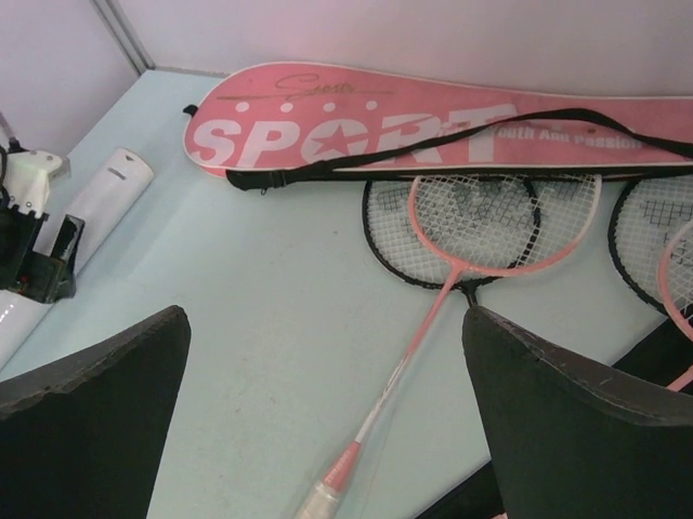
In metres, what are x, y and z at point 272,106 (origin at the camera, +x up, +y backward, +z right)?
(0.233, -0.704, -0.114)

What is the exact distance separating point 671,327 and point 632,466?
1.465 feet

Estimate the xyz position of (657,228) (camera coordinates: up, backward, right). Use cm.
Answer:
(3.2, -48.7, 31.8)

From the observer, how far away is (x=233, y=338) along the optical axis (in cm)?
51.5

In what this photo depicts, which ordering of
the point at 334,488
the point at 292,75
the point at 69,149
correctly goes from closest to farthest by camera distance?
the point at 334,488 < the point at 292,75 < the point at 69,149

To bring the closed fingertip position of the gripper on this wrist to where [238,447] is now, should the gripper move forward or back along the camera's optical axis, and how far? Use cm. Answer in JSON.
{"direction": "forward", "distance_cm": 29.9}

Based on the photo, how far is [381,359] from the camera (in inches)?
18.58

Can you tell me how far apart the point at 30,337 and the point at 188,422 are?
0.870ft

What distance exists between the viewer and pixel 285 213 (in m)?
0.60

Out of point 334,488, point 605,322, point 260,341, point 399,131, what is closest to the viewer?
point 334,488

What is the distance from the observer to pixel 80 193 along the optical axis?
0.66 m

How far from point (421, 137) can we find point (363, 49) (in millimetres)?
179

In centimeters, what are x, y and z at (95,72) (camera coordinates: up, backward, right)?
(34.0, -82.2, -45.6)

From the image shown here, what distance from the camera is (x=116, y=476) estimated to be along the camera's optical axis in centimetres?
9.7

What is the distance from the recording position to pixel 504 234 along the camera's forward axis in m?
0.52

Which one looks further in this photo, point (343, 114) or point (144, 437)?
point (343, 114)

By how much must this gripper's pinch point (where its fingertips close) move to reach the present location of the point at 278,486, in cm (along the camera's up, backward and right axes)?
(-19.0, -27.3, -5.5)

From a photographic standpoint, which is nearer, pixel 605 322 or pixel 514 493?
pixel 514 493

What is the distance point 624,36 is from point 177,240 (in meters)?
0.58

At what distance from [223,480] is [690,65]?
65.4 centimetres

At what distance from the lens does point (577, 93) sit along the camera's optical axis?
0.60 metres

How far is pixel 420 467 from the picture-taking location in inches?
16.16

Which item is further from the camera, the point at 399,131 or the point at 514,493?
the point at 399,131

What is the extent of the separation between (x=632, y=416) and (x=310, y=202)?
554 mm

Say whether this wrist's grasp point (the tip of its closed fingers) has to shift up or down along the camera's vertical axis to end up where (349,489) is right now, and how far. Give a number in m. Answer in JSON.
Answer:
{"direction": "down", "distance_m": 0.186}

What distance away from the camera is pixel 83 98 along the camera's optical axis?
812 millimetres

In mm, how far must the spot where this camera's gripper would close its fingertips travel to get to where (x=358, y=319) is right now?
355
